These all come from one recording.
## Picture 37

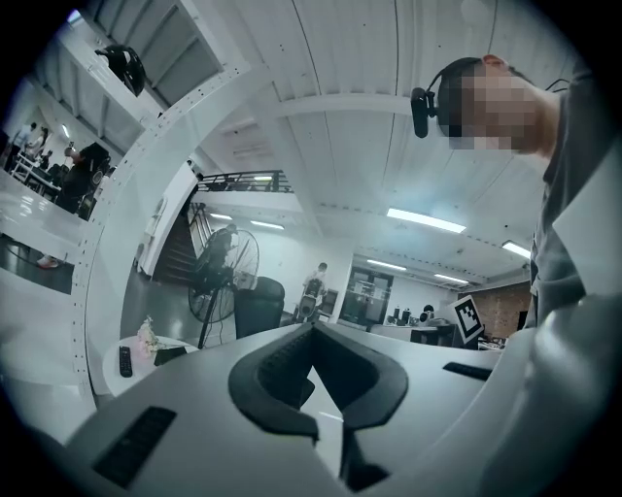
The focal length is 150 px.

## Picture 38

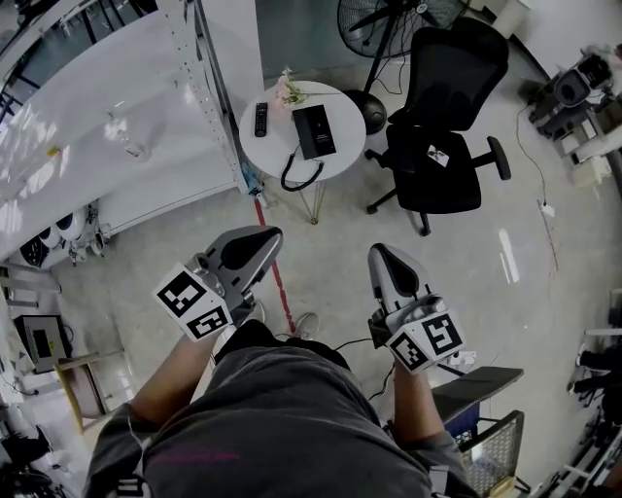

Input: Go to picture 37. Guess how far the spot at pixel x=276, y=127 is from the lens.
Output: Roughly 4.5 feet
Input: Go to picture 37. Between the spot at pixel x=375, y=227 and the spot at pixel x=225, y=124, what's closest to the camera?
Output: The spot at pixel x=375, y=227
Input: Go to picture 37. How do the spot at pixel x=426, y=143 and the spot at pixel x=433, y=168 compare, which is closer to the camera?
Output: The spot at pixel x=426, y=143
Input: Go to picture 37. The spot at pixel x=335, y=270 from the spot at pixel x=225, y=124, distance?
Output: Roughly 22.0 feet
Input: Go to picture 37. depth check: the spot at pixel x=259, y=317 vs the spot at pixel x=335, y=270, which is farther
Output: The spot at pixel x=335, y=270
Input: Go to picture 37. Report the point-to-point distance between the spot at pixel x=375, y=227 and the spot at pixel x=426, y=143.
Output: Roughly 7.1 feet
